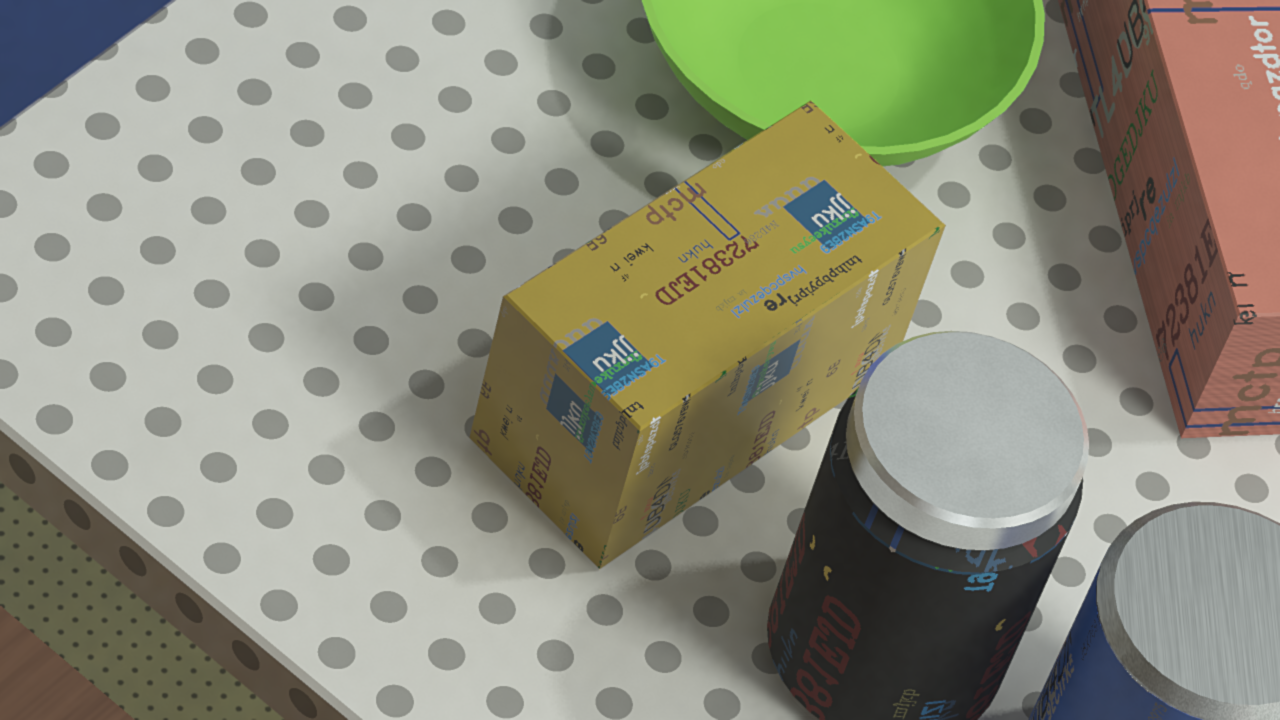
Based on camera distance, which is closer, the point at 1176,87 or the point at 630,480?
the point at 630,480

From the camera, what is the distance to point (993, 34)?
55.58 inches

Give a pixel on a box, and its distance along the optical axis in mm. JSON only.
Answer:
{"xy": [701, 331], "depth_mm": 1252}

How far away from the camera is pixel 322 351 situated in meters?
1.318

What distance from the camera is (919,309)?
4.488 ft

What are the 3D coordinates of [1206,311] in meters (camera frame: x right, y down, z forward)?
(0.177, -0.015, 1.328)

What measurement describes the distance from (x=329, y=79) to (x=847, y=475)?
27.6 cm

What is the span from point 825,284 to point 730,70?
15.8 centimetres

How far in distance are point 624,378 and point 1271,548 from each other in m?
0.193

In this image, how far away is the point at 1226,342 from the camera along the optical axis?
1.312 metres

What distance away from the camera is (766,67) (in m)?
1.412

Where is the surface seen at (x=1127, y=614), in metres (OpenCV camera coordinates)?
(0.135, 0.071, 1.175)

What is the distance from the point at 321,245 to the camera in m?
1.342

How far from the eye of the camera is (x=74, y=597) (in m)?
2.077

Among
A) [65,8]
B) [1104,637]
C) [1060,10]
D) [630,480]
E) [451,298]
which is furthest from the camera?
[65,8]

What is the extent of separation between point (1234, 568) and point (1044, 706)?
0.249 ft

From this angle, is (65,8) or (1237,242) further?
(65,8)

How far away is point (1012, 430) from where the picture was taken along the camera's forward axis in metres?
1.192
